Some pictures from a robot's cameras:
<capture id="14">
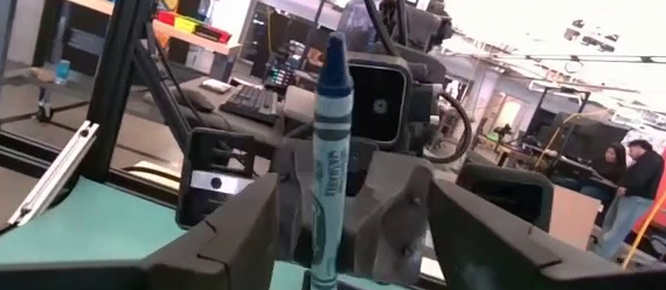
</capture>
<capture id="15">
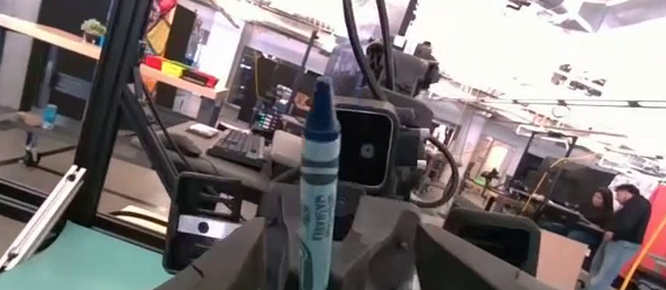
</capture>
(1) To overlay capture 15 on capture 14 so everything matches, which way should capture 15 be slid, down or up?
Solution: up
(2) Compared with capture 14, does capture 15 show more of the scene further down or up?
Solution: up
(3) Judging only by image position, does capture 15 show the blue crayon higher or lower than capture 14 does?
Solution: lower
